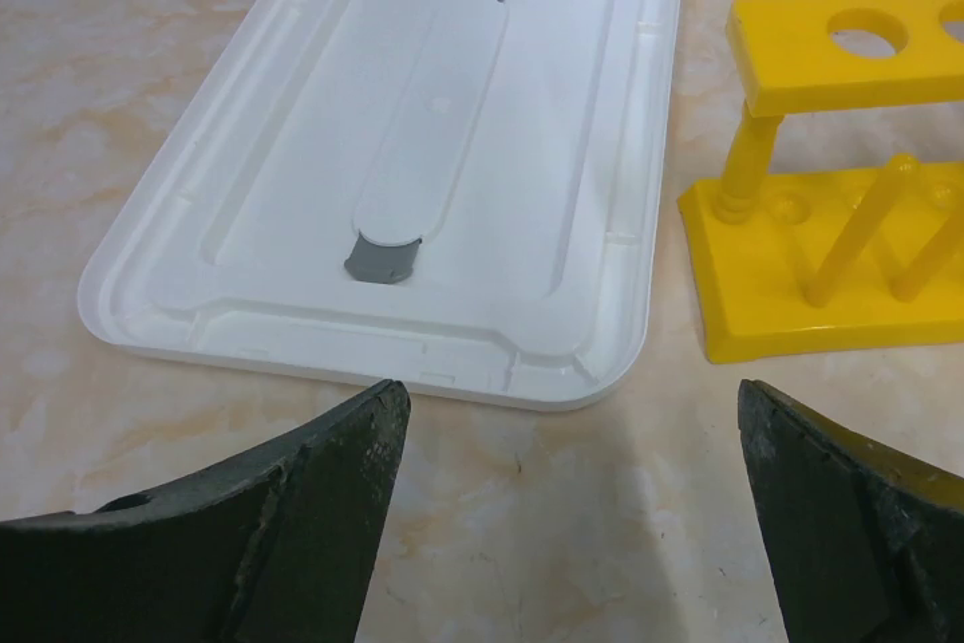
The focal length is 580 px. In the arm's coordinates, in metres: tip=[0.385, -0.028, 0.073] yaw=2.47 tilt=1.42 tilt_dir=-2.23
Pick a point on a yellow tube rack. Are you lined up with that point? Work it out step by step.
Yellow tube rack: at (900, 253)
Spot straight below the gripper: (580, 464)
Gap right in the image ~ 0.122 m
Gap up in the image ~ 0.073 m
Image right, in the arm's axes = (cos(yaw), sin(yaw)) = (cos(2.47), sin(2.47)) = (-0.783, 0.622)
Image up, in the arm's axes = (-sin(yaw), cos(yaw)) = (-0.622, -0.783)
Move = gap right * image right + gap up * image up = 0.122 * (-0.783, 0.622) + 0.073 * (-0.622, -0.783) = (-0.141, 0.019) m
Goal = tip + move = (0.385, -0.028) + (-0.141, 0.019) = (0.244, -0.009) m
Length of the move = sqrt((-0.141)**2 + 0.019**2) = 0.142 m
Lined up (within 0.02 m)? 0.142 >= 0.02, so no
